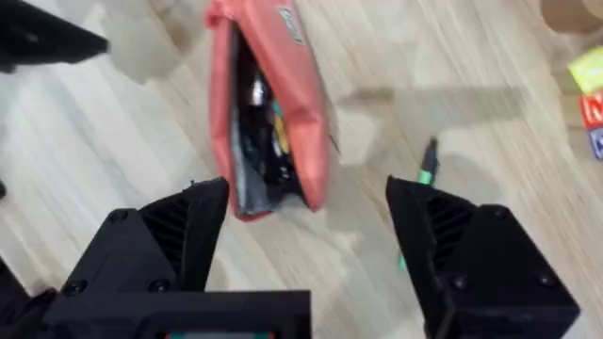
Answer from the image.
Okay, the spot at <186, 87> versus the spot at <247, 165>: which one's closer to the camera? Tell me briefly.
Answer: It looks like the spot at <247, 165> is nearer.
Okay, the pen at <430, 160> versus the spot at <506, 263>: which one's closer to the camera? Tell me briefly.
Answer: It looks like the spot at <506, 263> is nearer.
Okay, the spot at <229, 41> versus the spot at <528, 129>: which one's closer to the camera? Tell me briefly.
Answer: It looks like the spot at <229, 41> is nearer.
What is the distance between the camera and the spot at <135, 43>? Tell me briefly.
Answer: Roughly 37.4 centimetres from the viewpoint.
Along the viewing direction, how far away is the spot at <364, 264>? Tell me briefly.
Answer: It's about 38.3 centimetres away.
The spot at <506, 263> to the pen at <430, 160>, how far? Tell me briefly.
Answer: Roughly 24.3 centimetres in a straight line.
